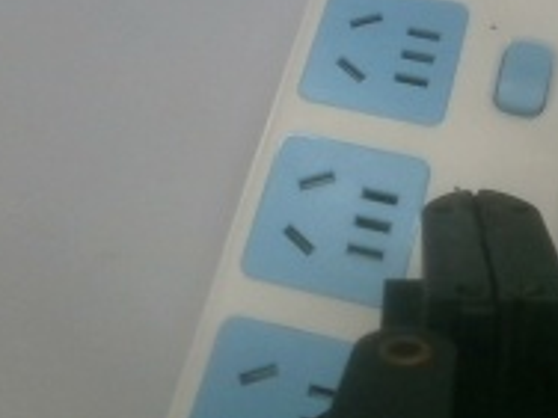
[INFO] farthest of the blue rocker switch at pixel column 517, row 78 and the spot at pixel column 63, row 289: spot at pixel column 63, row 289
[INFO] farthest of the spot at pixel column 75, row 321 and the spot at pixel column 253, row 170: spot at pixel column 75, row 321
[INFO] farthest of the spot at pixel column 167, row 377 and the spot at pixel column 360, row 274: spot at pixel column 167, row 377
[INFO] estimated depth of the spot at pixel column 117, row 377 (centimetres): 17.0
[INFO] the spot at pixel column 405, row 48 depth from viewpoint (centimetres): 15.1
